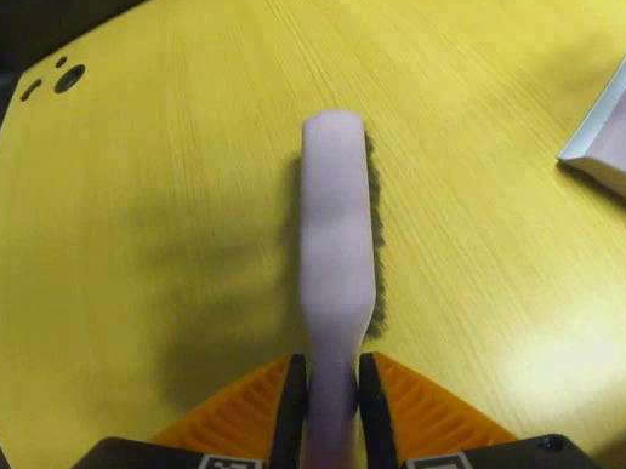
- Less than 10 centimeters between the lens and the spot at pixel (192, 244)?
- No.
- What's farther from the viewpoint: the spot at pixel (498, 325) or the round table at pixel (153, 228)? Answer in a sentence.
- Between the spot at pixel (498, 325) and the round table at pixel (153, 228), the one lying at greater depth is the round table at pixel (153, 228).
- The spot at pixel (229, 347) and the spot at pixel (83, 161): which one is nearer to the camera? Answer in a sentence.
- From the camera's viewpoint, the closer of the spot at pixel (229, 347) and the spot at pixel (83, 161) is the spot at pixel (229, 347).
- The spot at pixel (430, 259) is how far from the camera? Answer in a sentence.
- The photo places the spot at pixel (430, 259) at a depth of 20.0 centimeters.
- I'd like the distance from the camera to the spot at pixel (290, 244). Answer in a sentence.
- As far as I can tell, the spot at pixel (290, 244) is 22.2 centimeters from the camera.
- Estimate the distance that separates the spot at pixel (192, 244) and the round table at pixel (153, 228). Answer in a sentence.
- The vector from the spot at pixel (192, 244) to the round table at pixel (153, 228) has a length of 3.6 centimeters.
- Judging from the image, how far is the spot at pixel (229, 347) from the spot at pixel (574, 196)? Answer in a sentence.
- Between the spot at pixel (229, 347) and the spot at pixel (574, 196), the distance is 22.0 centimeters.
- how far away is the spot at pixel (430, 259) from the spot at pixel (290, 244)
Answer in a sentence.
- The segment joining the spot at pixel (290, 244) and the spot at pixel (430, 259) has a length of 7.9 centimeters.
